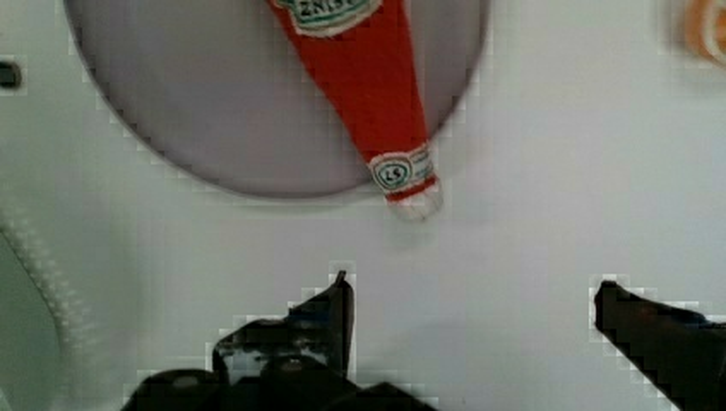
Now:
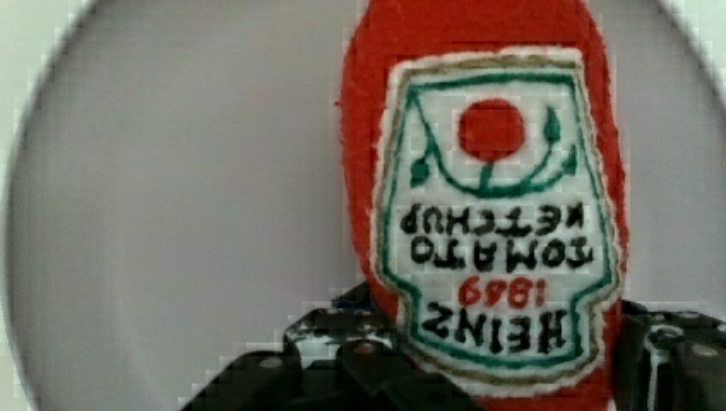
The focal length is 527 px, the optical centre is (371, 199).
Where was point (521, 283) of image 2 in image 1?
out of view
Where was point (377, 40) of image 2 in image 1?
out of view
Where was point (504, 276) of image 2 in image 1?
out of view
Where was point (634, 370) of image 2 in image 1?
on the gripper
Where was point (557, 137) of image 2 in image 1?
out of view
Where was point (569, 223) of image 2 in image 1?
out of view
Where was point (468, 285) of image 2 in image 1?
out of view
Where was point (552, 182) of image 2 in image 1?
out of view
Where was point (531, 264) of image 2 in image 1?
out of view
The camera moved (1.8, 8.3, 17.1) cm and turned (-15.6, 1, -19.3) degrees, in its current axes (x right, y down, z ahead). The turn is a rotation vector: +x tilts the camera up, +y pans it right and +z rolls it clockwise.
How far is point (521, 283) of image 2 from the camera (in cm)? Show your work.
Match in image 1: out of view, so can't triangulate
Depth ≈ 11.5 cm
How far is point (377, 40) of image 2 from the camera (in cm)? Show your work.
Match in image 1: out of view, so can't triangulate
Depth ≈ 11.7 cm
